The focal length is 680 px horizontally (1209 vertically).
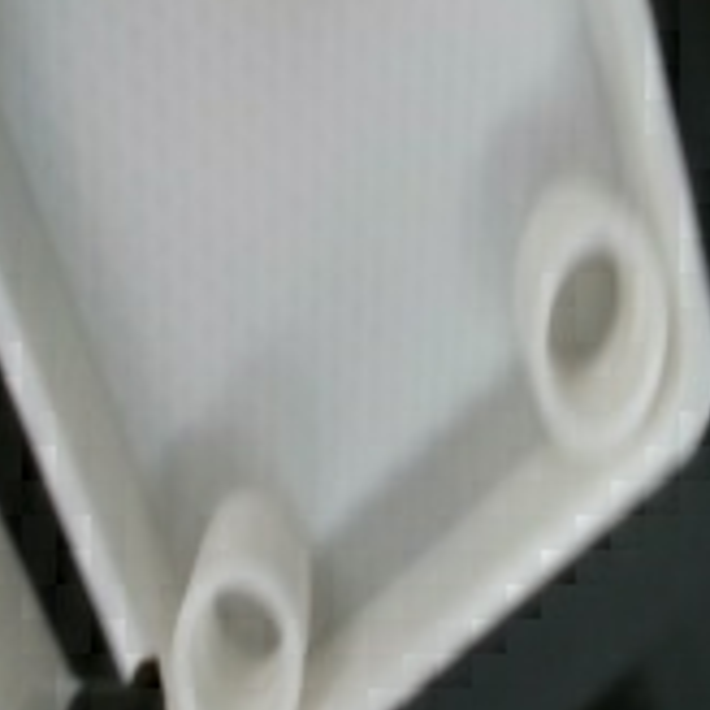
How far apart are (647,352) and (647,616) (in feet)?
0.195

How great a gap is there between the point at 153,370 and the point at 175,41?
51 millimetres

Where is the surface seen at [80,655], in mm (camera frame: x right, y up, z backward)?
(-79, -49, -203)

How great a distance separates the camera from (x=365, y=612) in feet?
0.671

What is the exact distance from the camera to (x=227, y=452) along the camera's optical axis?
0.652ft

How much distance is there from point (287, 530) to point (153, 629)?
0.039m

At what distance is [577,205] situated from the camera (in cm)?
17.5

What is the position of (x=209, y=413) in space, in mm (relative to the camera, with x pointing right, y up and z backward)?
(-41, -9, -197)

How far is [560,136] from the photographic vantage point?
18.2 centimetres

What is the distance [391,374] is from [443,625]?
42 millimetres

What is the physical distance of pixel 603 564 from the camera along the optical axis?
0.205 metres

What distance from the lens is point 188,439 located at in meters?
0.198

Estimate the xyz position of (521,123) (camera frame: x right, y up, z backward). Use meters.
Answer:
(0.045, 0.035, -0.182)

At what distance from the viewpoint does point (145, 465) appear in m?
0.199

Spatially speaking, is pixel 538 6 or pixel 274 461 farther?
pixel 274 461

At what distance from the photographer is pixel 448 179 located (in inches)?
7.29

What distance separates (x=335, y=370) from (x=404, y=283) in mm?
24

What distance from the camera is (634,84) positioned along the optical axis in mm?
169

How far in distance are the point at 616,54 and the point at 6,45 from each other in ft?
0.509
